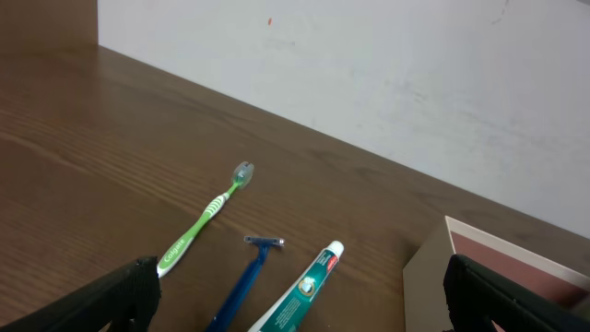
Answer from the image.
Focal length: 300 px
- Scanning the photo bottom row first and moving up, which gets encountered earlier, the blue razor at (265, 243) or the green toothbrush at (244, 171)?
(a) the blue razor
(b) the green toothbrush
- a
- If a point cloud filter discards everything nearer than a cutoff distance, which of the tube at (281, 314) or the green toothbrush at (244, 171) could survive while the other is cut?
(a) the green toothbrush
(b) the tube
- a
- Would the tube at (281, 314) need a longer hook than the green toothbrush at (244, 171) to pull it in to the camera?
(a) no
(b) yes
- a
